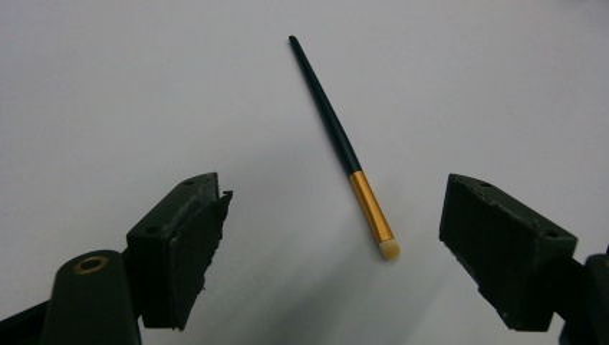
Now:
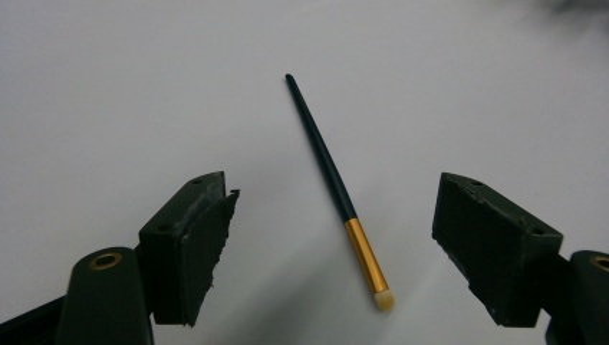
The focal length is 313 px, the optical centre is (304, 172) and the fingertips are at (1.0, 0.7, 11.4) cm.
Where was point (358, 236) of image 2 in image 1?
[363, 188]
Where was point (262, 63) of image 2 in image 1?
[266, 27]
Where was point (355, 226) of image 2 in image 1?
[360, 178]
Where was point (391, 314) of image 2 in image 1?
[397, 263]
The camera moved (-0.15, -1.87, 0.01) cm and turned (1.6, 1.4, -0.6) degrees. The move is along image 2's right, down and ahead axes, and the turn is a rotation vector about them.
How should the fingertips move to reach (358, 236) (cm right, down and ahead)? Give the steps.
Same point in image 1: (363, 188)
Lens distortion: small
Corrected for the turn = (363, 188) rotated by (-1.6, -1.4, 0.6) degrees = (355, 197)
Shift in y = 197 − 236 = -39 px
Pixels from centre = 197 − 172 = 25 px
Depth = (focal length × move down − pixels from centre × move ahead) / shift = (313 × (-1.87) − 25 × 0.01) / (-39) = (-585.31 − 0.25) / (-39) = -585.56 / (-39) = 15.0 cm
Right of the camera = (x − centre x) × depth / focal length = (358 − 304) × 15.0 / 313 = 2.6 cm
Down from the camera = (y − centre y) × depth / focal length = (236 − 172) × 15.0 / 313 = 3.1 cm
From the fingertips = (right, down, depth) − fingertips = (2.6, 3.1, 15.0) − (1.0, 0.7, 11.4) = (1.6, 2.4, 3.6) cm
Would the fingertips close on that exact spot? no
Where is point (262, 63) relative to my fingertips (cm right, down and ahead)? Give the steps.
Same point in image 1: (266, 27)
Lens distortion: small
Corrected for the turn = (266, 27) rotated by (-1.6, -1.4, 0.6) degrees = (260, 37)
Shift in y = 37 − 63 = -26 px
Pixels from centre = 37 − 172 = -135 px
Depth = (focal length × move down − pixels from centre × move ahead) / shift = (313 × (-1.87) − (-135) × 0.01) / (-26) = (-585.31 − (-1.35)) / (-26) = -583.96 / (-26) = 22.5 cm
Right of the camera = (x − centre x) × depth / focal length = (262 − 304) × 22.5 / 313 = -3.0 cm
Down from the camera = (y − centre y) × depth / focal length = (63 − 172) × 22.5 / 313 = -7.8 cm
From the fingertips = (right, down, depth) − fingertips = (-3.0, -7.8, 22.5) − (1.0, 0.7, 11.4) = (-4.0, -8.5, 11.1) cm
Would the fingertips close on that exact spot? no
